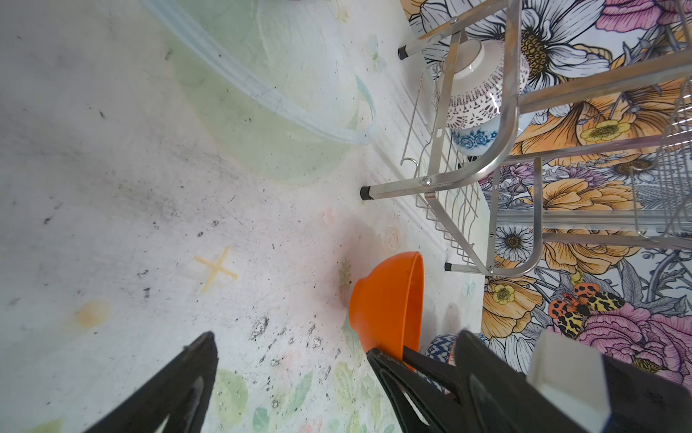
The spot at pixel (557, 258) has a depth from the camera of 0.730 meters.
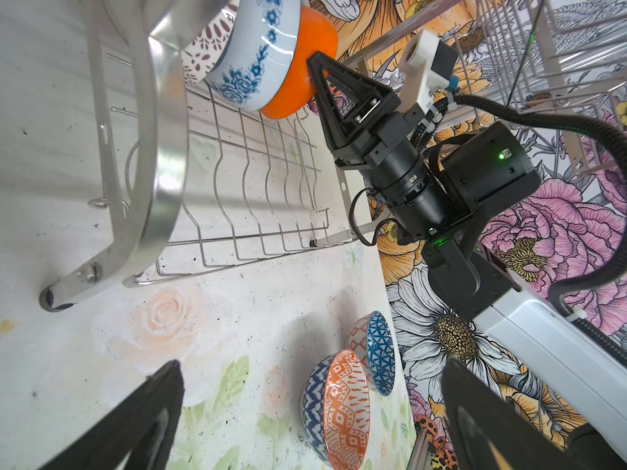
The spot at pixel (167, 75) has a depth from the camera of 0.089 meters.
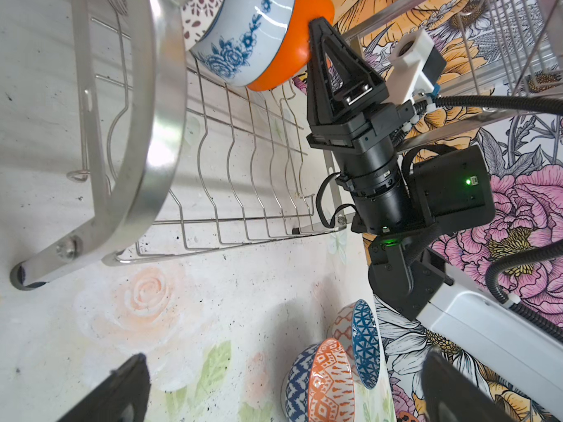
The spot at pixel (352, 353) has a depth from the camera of 0.376 meters.
